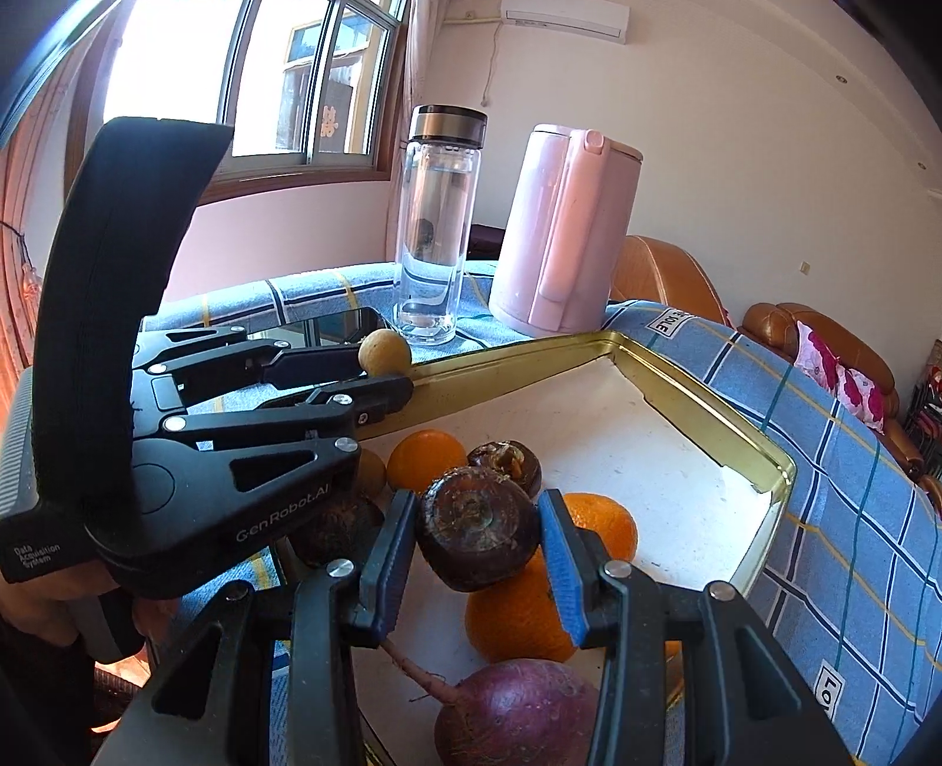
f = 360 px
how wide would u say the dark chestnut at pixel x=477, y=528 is 39 millimeters
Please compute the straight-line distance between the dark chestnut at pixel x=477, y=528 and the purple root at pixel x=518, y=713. 57 millimeters
